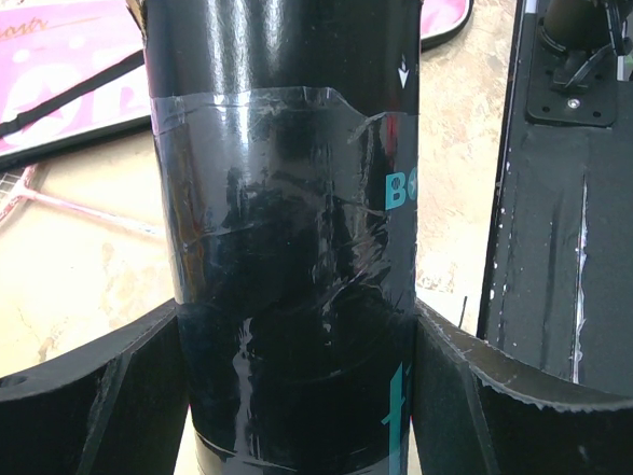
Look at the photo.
**Question:** For pixel (x=386, y=438) and pixel (x=74, y=381), whose distance to the camera is larger?
**Answer:** pixel (x=386, y=438)

**Question:** distance from camera to pixel (x=512, y=100) in m? Roughly is fine. Leave out the unit.
**Answer:** 0.38

**Question:** please estimate depth for pixel (x=32, y=229)
Report lengths in m. Roughly is fine. Leave out the unit.
**Answer:** 0.42

**Question:** I'm trying to tell which is farther from the camera, pixel (x=242, y=323) or pixel (x=625, y=25).
**Answer:** pixel (x=625, y=25)

**Question:** Judging from the image, how far is pixel (x=242, y=323) from pixel (x=310, y=193) in m? Roughly is fine. Leave out the unit.
**Answer:** 0.03

**Question:** how far away is pixel (x=310, y=193) from the camera in this shot
Report lengths in m. Roughly is fine. Leave out the unit.
**Answer:** 0.08

